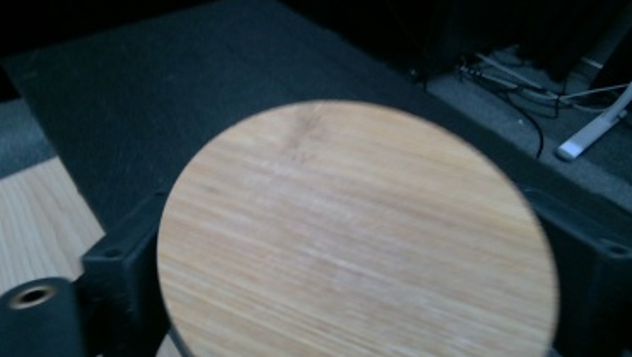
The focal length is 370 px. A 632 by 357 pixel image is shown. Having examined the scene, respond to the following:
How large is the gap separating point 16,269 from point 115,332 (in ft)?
1.395

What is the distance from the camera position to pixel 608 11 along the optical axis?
5.497 ft

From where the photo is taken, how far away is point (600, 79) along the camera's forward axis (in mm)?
1809

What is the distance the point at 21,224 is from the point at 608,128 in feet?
6.897

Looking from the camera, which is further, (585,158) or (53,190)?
(585,158)

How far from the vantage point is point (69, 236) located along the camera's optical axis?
1.365ft

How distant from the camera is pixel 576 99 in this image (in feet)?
6.070

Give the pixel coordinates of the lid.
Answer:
(354, 243)

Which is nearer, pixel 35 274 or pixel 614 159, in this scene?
pixel 35 274

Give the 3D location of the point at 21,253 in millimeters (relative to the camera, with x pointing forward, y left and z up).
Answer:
(396, 324, -83)

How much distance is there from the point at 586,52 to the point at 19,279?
2301mm

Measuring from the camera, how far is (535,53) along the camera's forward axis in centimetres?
202.4

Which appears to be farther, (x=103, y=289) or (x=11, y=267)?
(x=11, y=267)

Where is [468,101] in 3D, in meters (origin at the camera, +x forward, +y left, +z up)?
(1.746, -0.712, 0.360)

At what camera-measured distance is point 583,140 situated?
1.594 m

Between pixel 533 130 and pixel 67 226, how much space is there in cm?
178.4

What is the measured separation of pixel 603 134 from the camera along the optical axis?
1.690 metres

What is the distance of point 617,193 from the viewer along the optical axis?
4.788ft
